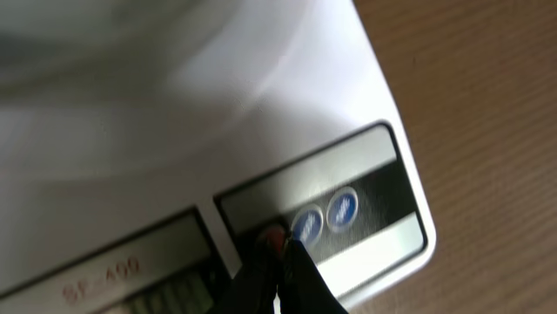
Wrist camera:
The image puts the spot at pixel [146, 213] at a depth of 86 millimeters.
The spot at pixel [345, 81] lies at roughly 99 millimeters from the camera.
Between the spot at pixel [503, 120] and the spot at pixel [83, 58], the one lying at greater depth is the spot at pixel [503, 120].
